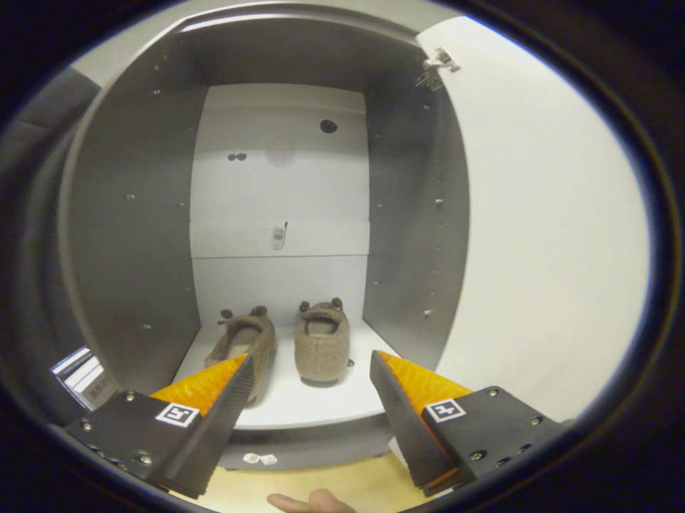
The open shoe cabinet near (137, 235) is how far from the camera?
17.5 cm.
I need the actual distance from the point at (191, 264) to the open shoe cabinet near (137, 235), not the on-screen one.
19.2 cm.
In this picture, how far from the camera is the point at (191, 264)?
35.5 cm.
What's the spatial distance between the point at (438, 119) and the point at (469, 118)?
5.8 cm.
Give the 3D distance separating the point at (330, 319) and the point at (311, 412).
16.7 cm.
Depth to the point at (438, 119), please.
22.6 cm.
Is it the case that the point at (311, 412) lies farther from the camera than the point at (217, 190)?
No.
